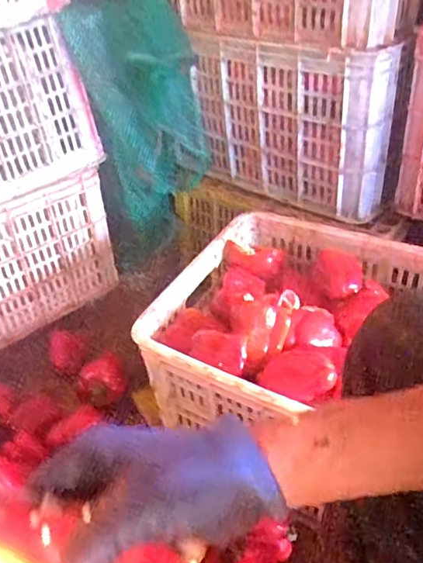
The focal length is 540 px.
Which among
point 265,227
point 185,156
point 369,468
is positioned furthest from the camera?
point 185,156

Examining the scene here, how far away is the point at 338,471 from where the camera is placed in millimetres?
303

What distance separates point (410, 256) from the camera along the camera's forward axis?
850mm

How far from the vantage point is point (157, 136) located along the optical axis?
1.059 metres

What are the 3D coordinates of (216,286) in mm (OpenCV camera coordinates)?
(8, 9, 925)

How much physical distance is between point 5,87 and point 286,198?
55.1 cm

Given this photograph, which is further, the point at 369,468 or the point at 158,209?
the point at 158,209

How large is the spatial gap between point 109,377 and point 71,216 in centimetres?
33.9

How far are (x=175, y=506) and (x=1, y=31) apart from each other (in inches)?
34.72

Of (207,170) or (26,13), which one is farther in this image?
(207,170)

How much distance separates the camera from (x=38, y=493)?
0.952 feet

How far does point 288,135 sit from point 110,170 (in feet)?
1.303

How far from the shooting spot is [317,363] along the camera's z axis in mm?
663

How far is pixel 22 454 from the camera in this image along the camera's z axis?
2.882 ft

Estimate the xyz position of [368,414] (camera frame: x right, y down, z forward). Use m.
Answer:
(0.087, 0.074, 0.305)

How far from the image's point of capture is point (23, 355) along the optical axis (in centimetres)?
114.6

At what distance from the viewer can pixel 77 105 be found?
3.418 ft

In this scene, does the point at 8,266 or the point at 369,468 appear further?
the point at 8,266

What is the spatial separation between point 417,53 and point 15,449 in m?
0.868

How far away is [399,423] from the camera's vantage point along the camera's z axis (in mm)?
307

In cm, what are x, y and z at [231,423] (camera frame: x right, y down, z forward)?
(1.1, 7.8, 29.6)

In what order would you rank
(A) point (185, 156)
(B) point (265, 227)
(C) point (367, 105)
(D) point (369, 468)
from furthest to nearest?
(A) point (185, 156) → (B) point (265, 227) → (C) point (367, 105) → (D) point (369, 468)

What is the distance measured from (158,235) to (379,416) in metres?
1.010
